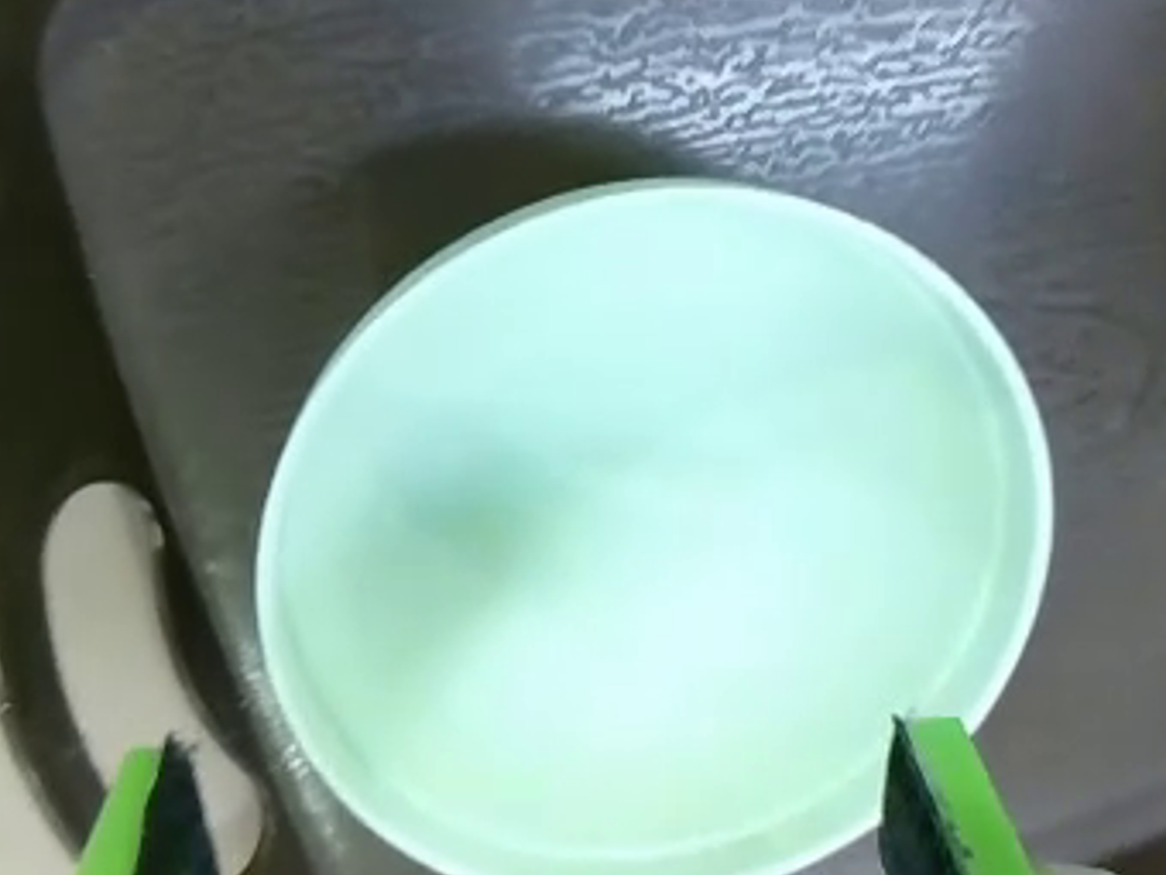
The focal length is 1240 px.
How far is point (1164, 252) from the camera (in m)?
0.233
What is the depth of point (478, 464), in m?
0.209
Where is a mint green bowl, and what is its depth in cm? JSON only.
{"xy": [663, 499], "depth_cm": 21.5}
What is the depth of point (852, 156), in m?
0.213
